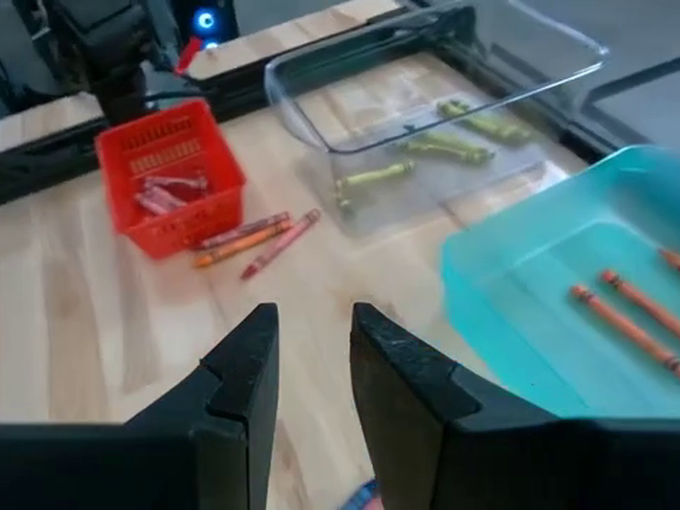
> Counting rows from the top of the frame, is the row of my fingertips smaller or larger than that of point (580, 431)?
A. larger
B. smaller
B. smaller
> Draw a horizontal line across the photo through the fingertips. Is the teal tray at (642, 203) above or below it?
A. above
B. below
A. above
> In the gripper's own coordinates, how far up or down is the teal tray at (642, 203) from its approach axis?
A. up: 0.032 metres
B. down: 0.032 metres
B. down: 0.032 metres
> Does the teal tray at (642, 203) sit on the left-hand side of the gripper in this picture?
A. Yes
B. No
B. No
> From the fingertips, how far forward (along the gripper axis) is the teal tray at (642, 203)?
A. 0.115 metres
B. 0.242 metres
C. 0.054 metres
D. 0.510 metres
B. 0.242 metres
